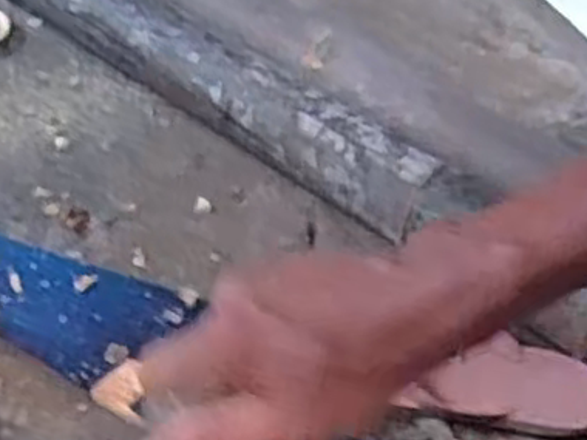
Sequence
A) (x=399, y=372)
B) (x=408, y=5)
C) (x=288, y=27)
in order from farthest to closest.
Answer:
(x=408, y=5) > (x=288, y=27) > (x=399, y=372)

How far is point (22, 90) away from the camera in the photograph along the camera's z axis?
91.9 centimetres

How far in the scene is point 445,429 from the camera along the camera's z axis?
2.233 ft

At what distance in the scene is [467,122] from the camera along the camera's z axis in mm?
809

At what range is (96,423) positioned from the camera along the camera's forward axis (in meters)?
0.669

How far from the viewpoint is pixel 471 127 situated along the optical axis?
80.5 cm

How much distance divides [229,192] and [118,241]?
100 mm

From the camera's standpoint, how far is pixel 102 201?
82.7 cm

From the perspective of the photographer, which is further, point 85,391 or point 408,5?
point 408,5

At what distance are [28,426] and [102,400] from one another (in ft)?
0.180

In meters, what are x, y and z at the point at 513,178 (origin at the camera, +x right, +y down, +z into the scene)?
(0.163, -0.031, 0.753)

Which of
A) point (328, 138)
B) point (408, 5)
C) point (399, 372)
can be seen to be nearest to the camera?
point (399, 372)

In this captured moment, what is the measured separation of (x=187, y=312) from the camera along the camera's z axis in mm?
724

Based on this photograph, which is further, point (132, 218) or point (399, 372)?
point (132, 218)

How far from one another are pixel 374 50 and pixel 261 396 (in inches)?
20.31

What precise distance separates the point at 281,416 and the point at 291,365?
0.022 meters

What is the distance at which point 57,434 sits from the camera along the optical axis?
67.5 cm

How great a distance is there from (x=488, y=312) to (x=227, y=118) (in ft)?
1.551

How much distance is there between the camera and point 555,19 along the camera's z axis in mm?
928

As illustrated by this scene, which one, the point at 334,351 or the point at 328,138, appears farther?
the point at 328,138

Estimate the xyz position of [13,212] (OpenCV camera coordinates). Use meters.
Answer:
(-0.224, -0.006, 0.819)

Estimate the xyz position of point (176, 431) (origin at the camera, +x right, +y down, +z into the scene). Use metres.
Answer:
(-0.046, 0.084, 0.402)

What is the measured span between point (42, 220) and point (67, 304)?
0.111 m
